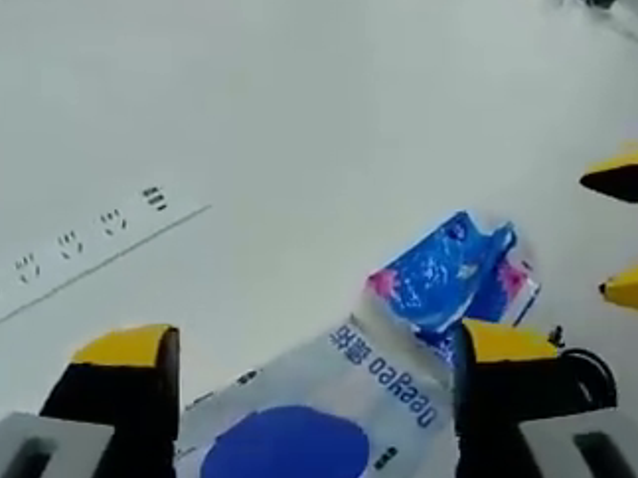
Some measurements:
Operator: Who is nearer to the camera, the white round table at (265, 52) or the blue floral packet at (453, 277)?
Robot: The blue floral packet.
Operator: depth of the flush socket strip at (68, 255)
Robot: 0.286 meters.
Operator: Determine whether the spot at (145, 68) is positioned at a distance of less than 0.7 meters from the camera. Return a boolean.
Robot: True
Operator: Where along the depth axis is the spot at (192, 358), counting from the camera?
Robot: 0.268 meters.
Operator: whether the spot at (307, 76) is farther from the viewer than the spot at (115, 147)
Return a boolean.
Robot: True
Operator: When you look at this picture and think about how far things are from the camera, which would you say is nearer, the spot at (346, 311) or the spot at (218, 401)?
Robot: The spot at (218, 401).
